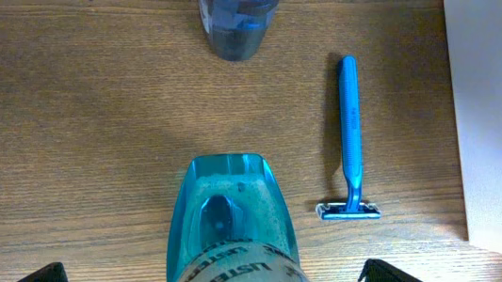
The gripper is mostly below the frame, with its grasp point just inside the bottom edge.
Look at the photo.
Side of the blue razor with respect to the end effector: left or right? right
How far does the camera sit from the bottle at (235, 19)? 16.2 centimetres
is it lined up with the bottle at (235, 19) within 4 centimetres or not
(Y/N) N
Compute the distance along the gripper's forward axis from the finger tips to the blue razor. 10.4 centimetres
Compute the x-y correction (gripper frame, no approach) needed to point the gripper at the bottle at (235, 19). right 0.9 centimetres, up 7.3 centimetres
